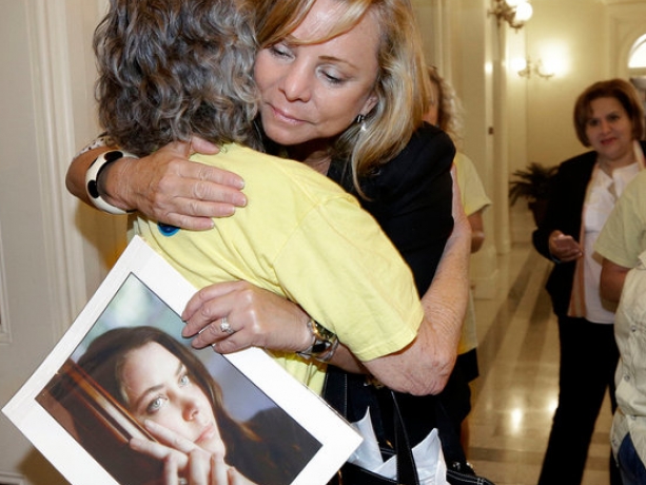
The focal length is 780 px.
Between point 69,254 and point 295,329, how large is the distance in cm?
122

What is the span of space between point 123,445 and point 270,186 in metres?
0.42

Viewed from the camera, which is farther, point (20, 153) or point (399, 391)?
point (20, 153)

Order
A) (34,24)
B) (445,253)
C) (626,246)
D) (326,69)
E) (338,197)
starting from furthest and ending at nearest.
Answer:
(626,246), (34,24), (445,253), (326,69), (338,197)

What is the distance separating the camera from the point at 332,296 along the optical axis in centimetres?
100

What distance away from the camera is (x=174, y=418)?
1.07 metres

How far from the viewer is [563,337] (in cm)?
334

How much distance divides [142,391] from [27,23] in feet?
4.17

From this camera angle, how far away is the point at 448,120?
11.4 feet

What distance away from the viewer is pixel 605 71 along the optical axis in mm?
14153

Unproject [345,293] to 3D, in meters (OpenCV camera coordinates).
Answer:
(0.03, 0.07, 1.00)

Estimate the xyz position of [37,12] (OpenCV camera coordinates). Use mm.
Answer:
(-708, -571, 1983)

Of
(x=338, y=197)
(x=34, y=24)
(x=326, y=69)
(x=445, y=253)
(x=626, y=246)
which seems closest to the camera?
(x=338, y=197)

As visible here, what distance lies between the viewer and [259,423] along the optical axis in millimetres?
1035

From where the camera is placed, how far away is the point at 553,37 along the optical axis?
14.4m

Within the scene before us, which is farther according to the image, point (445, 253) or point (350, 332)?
point (445, 253)

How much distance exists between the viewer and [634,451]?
6.00ft

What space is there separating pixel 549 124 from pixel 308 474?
47.5ft

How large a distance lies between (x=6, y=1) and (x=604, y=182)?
8.32ft

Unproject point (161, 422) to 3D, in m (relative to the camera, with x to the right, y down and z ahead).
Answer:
(-0.22, 0.25, 1.07)

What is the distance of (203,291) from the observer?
103 cm

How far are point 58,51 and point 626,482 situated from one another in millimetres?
1777
